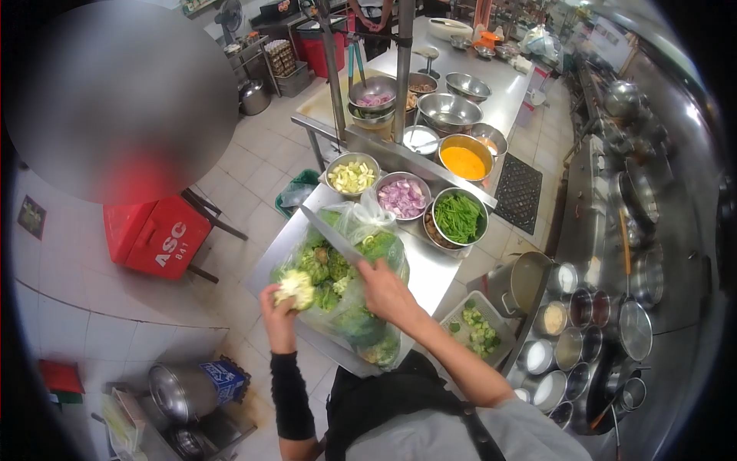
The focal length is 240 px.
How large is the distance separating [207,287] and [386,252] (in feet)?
6.023

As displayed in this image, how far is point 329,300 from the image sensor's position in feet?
1.861

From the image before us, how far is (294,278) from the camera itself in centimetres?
46.1

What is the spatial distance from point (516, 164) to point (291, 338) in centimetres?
241.8

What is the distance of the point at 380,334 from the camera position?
50.4 cm

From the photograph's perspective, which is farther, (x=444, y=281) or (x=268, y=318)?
(x=444, y=281)

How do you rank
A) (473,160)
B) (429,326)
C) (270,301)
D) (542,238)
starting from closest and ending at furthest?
(429,326) → (270,301) → (473,160) → (542,238)

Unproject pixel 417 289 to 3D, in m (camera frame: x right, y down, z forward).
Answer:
(0.126, 0.158, 0.694)

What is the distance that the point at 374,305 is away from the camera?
42.0 centimetres

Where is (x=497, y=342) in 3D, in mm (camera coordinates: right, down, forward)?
(644, 560, 1034)

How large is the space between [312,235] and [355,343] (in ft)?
0.967

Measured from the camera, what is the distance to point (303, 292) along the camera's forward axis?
452 millimetres

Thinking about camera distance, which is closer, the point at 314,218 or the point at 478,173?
the point at 314,218

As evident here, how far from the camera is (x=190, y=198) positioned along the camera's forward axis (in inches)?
43.43

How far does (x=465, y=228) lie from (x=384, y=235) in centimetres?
24.8

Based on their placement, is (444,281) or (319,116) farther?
(319,116)

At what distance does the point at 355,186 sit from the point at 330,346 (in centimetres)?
50.5

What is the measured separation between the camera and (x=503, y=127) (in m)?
1.001

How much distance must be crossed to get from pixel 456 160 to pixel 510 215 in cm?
129.7

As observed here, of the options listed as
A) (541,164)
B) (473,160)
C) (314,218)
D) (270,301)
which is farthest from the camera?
(541,164)

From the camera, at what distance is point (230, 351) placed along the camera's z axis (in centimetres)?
144.1

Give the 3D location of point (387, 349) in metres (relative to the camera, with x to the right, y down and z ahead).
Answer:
(0.029, 0.277, 0.531)

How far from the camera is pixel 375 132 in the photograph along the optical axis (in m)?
0.783
